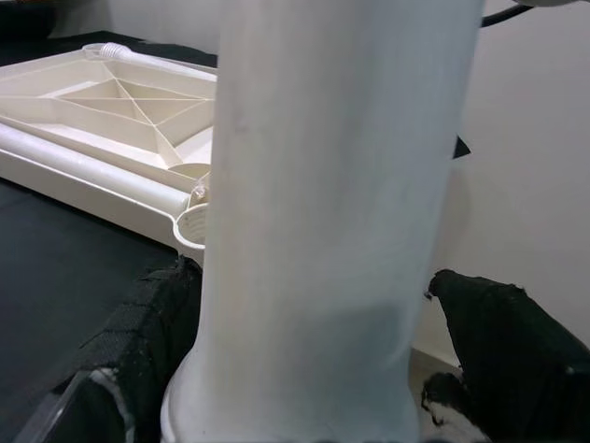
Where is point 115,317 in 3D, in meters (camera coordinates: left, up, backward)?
(0.033, -0.017, -0.070)

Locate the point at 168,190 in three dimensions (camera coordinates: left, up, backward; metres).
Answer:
(0.111, 0.027, -0.336)

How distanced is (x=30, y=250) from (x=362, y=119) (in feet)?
1.147

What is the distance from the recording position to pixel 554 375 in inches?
2.42

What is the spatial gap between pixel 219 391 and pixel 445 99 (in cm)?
5.6

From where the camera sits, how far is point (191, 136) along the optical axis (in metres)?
0.473

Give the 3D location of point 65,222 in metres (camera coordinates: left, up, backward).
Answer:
(0.207, -0.001, -0.345)

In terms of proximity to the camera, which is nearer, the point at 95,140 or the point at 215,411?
the point at 215,411

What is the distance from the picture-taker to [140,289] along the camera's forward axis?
0.079m

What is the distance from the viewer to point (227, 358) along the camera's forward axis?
0.061 m

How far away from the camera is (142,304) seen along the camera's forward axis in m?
0.073

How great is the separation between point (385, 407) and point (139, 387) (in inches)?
1.62

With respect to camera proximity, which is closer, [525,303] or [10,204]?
[525,303]

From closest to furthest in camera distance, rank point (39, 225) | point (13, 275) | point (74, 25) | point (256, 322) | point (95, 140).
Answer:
point (256, 322) < point (13, 275) < point (39, 225) < point (95, 140) < point (74, 25)

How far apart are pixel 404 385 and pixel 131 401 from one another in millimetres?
46

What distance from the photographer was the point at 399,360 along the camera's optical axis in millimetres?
63

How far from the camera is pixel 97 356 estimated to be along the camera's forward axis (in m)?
0.061

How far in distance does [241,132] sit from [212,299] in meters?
0.027

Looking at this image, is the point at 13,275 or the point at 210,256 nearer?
the point at 210,256

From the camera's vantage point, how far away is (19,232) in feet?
1.086

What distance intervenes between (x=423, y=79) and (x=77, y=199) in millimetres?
364

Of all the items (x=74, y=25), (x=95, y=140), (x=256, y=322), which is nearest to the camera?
(x=256, y=322)

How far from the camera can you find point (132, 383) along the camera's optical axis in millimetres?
63
